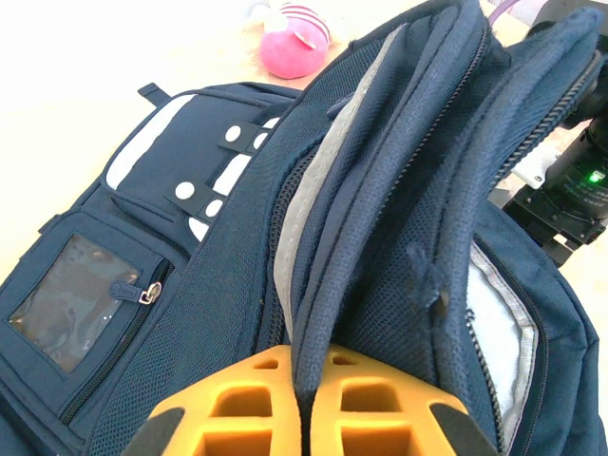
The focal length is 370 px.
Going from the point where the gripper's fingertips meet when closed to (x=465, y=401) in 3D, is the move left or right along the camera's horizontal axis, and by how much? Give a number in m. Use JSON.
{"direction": "right", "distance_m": 0.028}

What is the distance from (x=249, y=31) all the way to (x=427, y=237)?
0.580 metres

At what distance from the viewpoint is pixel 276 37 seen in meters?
0.456

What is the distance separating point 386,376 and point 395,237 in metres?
0.028

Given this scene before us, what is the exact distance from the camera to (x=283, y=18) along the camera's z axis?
455 millimetres

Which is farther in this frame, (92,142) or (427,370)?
(92,142)

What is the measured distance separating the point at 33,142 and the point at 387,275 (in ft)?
1.654

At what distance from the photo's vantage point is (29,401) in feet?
0.823

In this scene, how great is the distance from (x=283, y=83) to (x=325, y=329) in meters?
0.489

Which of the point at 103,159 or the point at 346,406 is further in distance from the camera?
the point at 103,159

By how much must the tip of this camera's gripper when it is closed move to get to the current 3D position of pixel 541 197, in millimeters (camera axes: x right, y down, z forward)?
(183, -58, 190)

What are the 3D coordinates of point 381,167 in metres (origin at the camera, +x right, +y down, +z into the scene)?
(0.016, -0.012, 0.072)

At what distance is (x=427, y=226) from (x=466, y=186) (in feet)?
0.035

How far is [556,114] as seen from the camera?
3.12 inches

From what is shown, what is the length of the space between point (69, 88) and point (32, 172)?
137mm

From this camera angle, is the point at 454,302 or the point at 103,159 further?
the point at 103,159

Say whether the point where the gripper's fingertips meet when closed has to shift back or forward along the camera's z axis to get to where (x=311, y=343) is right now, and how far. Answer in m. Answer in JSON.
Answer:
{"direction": "back", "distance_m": 0.024}

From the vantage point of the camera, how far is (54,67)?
503mm

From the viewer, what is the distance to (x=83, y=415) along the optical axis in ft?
0.801

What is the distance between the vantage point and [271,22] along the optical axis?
1.498 ft

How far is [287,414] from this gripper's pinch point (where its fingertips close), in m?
0.033

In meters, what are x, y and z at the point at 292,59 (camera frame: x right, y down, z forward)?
(-0.011, -0.212, 0.468)

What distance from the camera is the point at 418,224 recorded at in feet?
0.252

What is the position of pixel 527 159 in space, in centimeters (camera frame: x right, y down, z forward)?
(17.8, -5.4, 28.9)

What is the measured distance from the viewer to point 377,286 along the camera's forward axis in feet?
0.266
